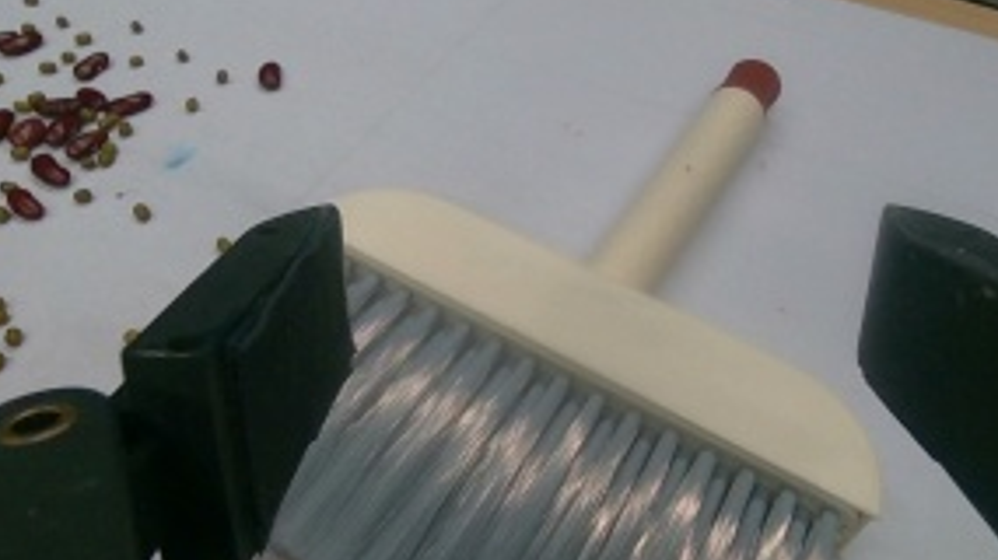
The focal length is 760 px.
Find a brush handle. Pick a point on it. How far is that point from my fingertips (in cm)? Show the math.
Where the fingertips would meet: at (605, 275), depth ≈ 11.2 cm
Brush handle: at (635, 253), depth ≈ 23.5 cm
Ahead = object depth - fingertip depth = 23.5 - 11.2 = 12.3 cm
Right of the fingertips ≈ 1.9 cm
Down from the fingertips ≈ 0.1 cm
Straight-line distance = √(ahead² + right² + down²) = √(12.3² + 1.9² + 0.1²) = 12.4 cm
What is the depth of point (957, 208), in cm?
28.7
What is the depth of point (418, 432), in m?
0.177
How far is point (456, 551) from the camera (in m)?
0.159
